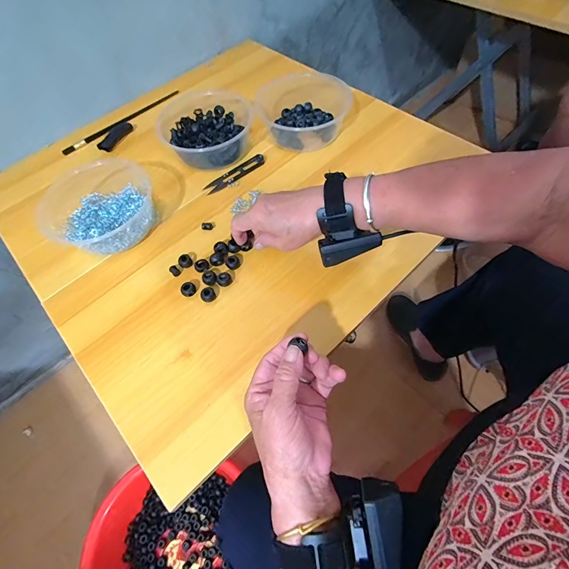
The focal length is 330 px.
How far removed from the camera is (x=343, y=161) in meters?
0.49

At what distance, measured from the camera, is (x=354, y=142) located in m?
0.50

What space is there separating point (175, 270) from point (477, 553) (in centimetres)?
37.0

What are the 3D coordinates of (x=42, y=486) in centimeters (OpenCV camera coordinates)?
(-58.2, 48.5, 78.9)

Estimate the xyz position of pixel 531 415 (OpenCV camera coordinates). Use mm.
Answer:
(174, 92, 231)

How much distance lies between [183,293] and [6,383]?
72.3cm

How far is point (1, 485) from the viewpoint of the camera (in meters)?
0.76

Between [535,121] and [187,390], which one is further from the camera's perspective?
[535,121]

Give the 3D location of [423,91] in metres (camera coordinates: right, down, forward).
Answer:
(0.483, -0.671, 1.137)

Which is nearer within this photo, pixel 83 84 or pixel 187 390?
pixel 187 390

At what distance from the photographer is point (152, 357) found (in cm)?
35.5

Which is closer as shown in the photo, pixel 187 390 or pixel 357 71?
pixel 187 390

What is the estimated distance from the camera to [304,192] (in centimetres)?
33.8

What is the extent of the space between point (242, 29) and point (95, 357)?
65.4 centimetres

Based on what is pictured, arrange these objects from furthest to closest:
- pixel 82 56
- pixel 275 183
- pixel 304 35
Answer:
pixel 304 35 > pixel 82 56 > pixel 275 183

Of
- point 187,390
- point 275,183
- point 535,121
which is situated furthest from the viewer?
point 535,121

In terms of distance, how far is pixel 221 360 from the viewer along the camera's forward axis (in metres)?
0.35

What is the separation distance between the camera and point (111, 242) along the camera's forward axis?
414 millimetres

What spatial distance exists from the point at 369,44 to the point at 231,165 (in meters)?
0.70

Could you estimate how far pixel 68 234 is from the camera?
1.366 ft

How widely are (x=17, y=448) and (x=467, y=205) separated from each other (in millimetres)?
1075

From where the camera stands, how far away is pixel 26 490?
0.78 metres

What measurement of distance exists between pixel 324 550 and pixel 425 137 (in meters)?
0.52
